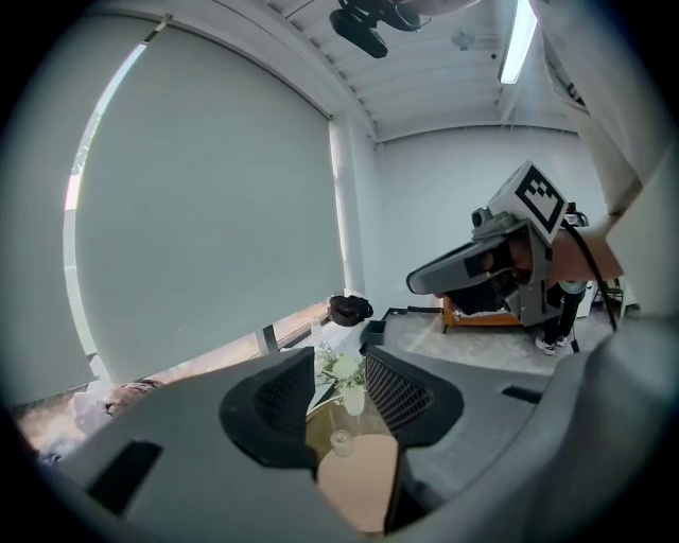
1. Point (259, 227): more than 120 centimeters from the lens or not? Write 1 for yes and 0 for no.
0
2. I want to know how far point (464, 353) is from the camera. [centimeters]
123
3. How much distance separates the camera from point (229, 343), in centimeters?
65
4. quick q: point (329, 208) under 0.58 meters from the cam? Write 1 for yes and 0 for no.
0
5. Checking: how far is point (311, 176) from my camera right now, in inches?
47
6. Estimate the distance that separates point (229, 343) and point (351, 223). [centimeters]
136
